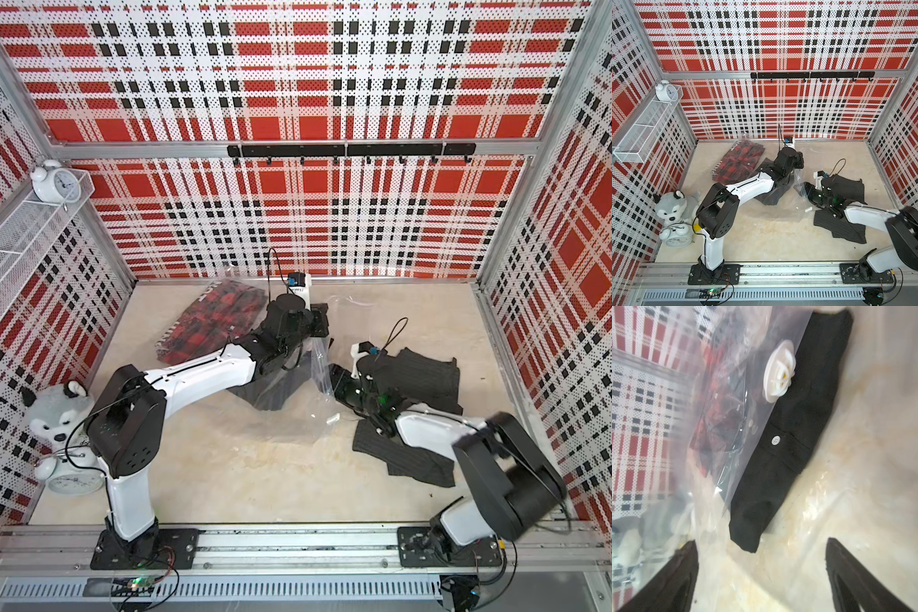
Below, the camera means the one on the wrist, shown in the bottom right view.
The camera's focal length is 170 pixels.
**Question:** What's the approach-axis offset to the folded shirt located at <791, 444> from the fingertips? Measure in metres. Roughly is fine.
**Answer:** 0.11

**Question:** What's the approach-axis offset to the round white valve located at <779, 372> from the fingertips? Measure in metres. Roughly is fine.
**Answer:** 0.12

**Question:** In this wrist-cam shot, should you move up or down to point straight at the folded shirt located at <791, 444>?
**Answer:** up

**Question:** I need to line up with the round white valve located at <779, 372>. How far sideways? Measure in metres. Roughly is fine.
**Answer:** right by 0.02

**Question:** How should I move, left or right, to get my gripper in line with the folded shirt located at <791, 444>?
**Answer:** right

**Question:** What's the image-vertical offset of the round white valve located at <779, 372> from the gripper's line in the wrist camera? Measure in metres. Roughly is fine.
**Answer:** up by 0.08

